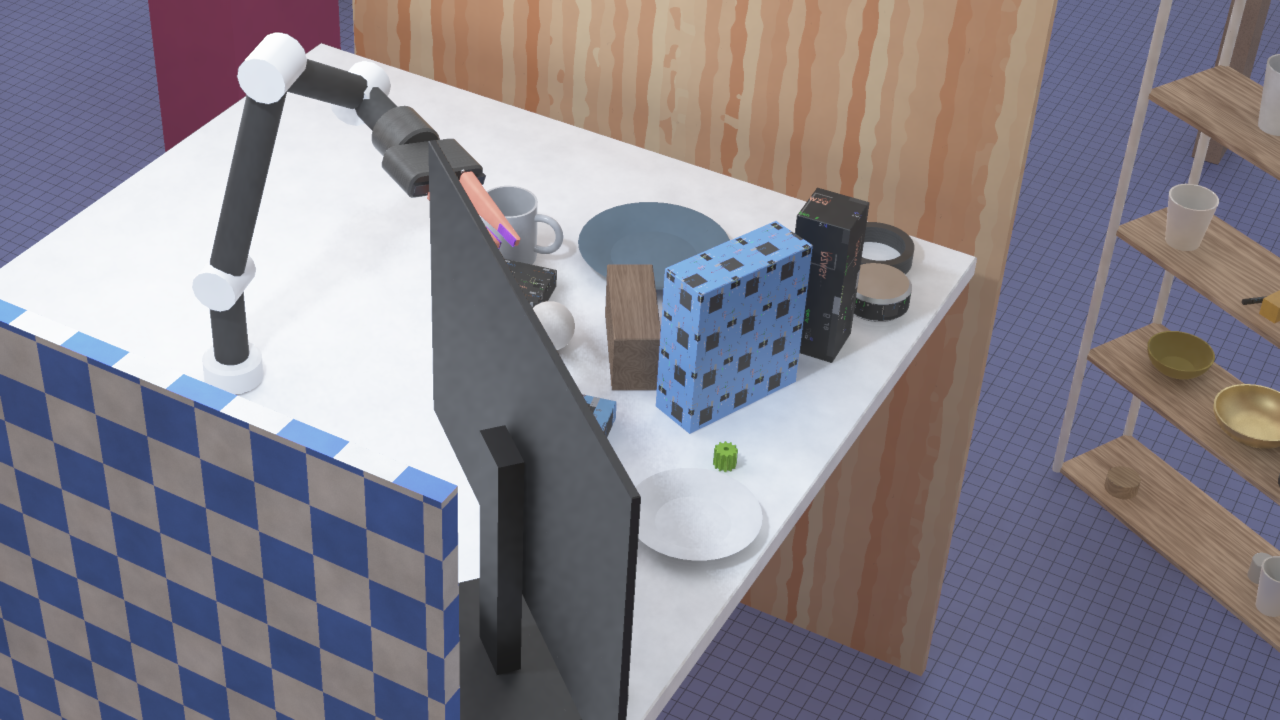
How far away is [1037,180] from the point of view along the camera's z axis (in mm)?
4384

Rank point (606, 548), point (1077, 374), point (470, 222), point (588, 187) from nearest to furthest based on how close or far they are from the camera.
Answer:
point (606, 548)
point (470, 222)
point (588, 187)
point (1077, 374)

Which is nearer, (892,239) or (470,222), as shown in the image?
(470,222)

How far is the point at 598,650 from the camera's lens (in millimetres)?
1693

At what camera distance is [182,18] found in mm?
4054

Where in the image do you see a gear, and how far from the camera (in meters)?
[725, 456], 2.216 meters

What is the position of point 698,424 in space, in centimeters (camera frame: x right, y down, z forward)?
(6.7, 7.4, 227.8)

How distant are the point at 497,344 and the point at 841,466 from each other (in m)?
1.305

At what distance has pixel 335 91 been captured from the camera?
214.5 cm

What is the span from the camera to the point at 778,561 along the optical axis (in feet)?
10.527

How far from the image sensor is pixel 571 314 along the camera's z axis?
237.2 centimetres

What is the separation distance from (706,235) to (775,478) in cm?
46.1

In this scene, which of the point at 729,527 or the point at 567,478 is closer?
the point at 567,478

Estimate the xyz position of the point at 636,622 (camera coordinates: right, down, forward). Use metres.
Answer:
(-0.004, 0.268, 2.038)

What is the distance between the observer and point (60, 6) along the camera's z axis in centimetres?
478.7

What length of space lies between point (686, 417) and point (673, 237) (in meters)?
0.386

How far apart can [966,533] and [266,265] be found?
1.479 m

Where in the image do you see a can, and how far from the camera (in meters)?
[882,293], 2.454 meters

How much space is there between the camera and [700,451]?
2.255 meters
